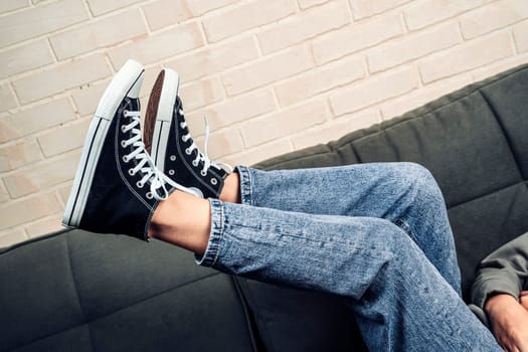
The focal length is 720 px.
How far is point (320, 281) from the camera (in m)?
1.071
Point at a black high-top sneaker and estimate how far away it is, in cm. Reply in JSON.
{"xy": [117, 165], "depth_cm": 114.5}
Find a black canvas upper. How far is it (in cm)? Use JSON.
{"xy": [119, 185], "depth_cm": 113.5}
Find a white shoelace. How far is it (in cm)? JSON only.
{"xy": [145, 161], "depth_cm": 117.2}
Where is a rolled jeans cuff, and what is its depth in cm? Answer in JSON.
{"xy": [213, 235], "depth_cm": 105.9}
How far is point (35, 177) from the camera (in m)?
1.601
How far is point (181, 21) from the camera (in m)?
1.564
